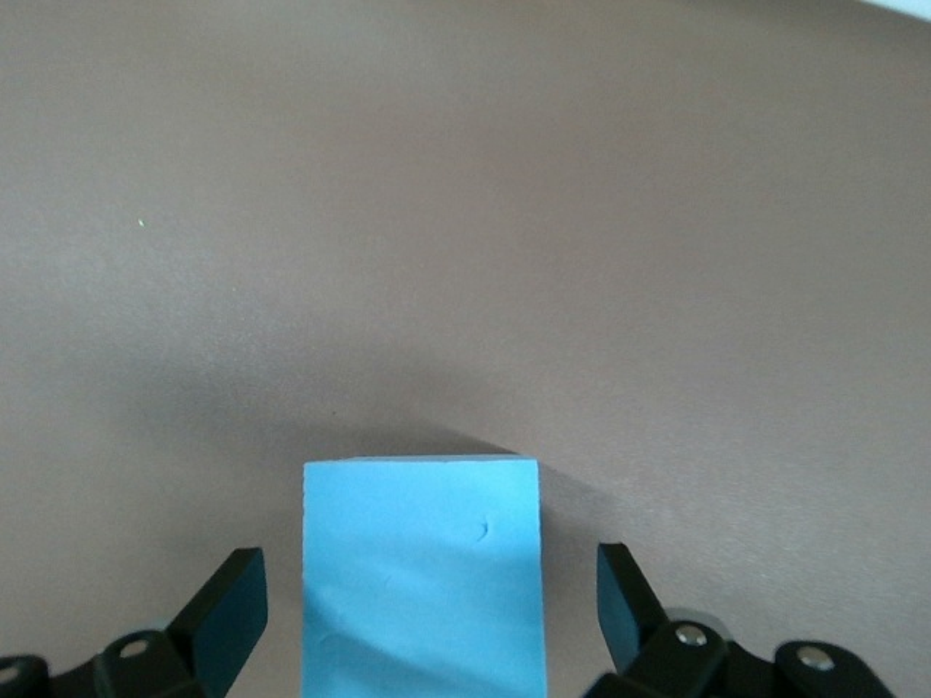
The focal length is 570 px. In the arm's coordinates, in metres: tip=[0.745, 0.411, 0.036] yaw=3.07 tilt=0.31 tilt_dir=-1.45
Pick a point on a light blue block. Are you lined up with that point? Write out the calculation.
Light blue block: pixel (424, 575)
Going straight down, the gripper lands at: (432, 556)
Offset right in the image: about 0.002 m
Offset up in the image: about 0.001 m
Image right, in the arm's axes = (cos(yaw), sin(yaw)) = (cos(3.07), sin(3.07)) = (-0.997, 0.072)
Image up, in the arm's axes = (-sin(yaw), cos(yaw)) = (-0.072, -0.997)
Move = offset right * image right + offset up * image up = 0.002 * (-0.997, 0.072) + 0.001 * (-0.072, -0.997) = (-0.002, -0.001) m
Goal = tip + move = (0.745, 0.411) + (-0.002, -0.001) = (0.743, 0.410) m
Distance to move = sqrt((-0.002)^2 + (-0.001)^2) = 0.002 m
Lined up (within 0.02 m)? 0.002 < 0.02, so yes
